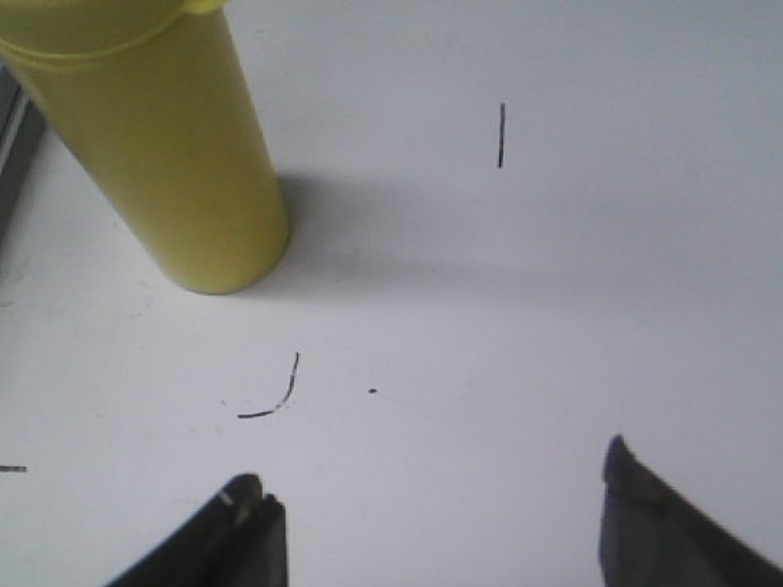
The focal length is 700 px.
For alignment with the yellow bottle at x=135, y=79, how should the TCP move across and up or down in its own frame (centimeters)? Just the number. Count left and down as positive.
8.3, -6.6
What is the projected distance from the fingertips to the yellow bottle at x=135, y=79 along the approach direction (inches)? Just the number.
4.2
